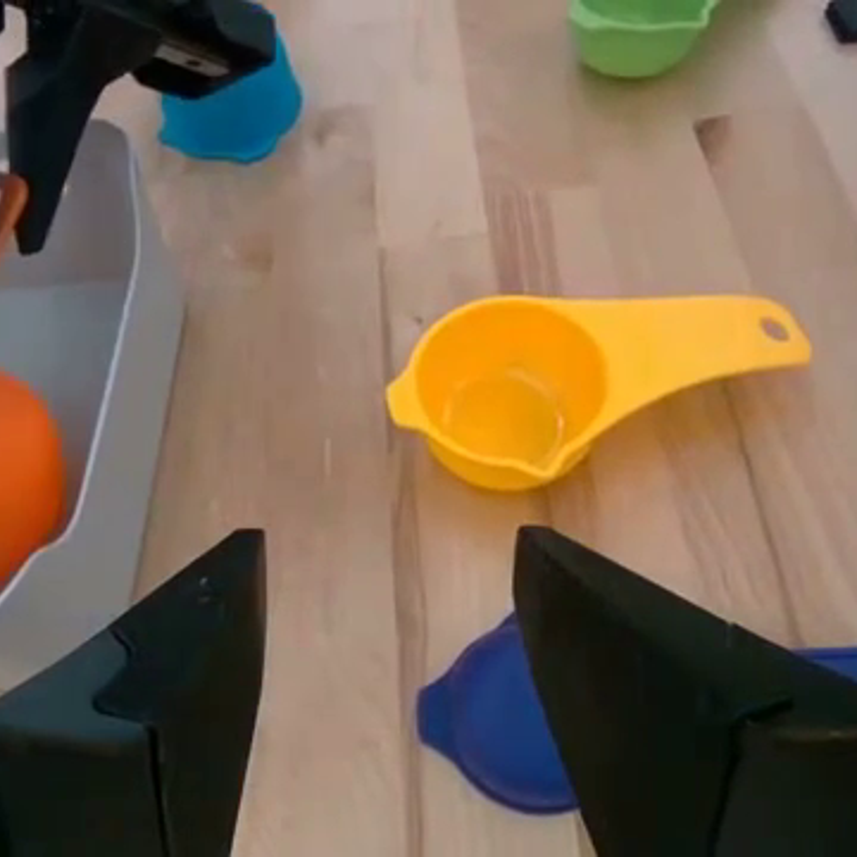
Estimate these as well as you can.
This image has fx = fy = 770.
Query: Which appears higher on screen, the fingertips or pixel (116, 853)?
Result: the fingertips
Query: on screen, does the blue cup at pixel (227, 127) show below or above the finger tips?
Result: above
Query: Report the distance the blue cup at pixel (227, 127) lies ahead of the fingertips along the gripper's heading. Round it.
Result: roughly 29 cm
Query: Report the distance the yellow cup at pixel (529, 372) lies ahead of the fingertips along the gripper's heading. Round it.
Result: roughly 17 cm
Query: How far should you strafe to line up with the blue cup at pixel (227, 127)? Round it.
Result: 6 cm to the left
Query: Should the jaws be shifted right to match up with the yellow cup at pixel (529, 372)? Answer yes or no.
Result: yes
